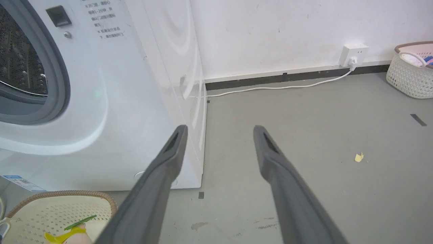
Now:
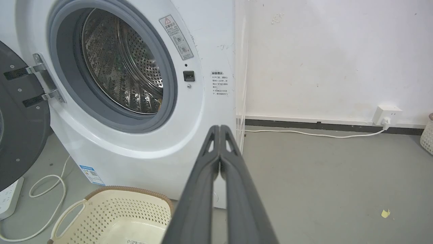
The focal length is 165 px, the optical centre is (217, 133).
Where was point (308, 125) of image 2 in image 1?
[274, 78]
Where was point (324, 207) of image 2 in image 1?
[296, 164]
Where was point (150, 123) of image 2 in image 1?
[48, 106]
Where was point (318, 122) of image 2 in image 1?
[284, 73]
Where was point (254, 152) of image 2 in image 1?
[219, 119]
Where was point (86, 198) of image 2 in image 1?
[9, 216]
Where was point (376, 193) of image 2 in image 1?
[347, 139]
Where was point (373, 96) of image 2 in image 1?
[339, 33]
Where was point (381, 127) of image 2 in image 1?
[348, 68]
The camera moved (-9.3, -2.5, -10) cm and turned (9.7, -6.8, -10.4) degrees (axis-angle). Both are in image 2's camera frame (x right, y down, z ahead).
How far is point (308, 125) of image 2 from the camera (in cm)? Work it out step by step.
Match in image 1: (274, 78)
Lens distortion: small
Corrected for the turn = (274, 78) rotated by (-9.7, 6.8, 10.4) degrees = (301, 118)
Parallax in x = 301 - 308 = -7 px, too small to triangulate
Estimated depth ≈ 89.4 cm
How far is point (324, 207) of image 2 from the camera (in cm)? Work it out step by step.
Match in image 1: (296, 164)
Lens distortion: small
Corrected for the turn = (296, 164) rotated by (-9.7, 6.8, 10.4) degrees = (316, 215)
Parallax in x = 316 - 324 = -8 px, too small to triangulate
Estimated depth ≈ 58.6 cm
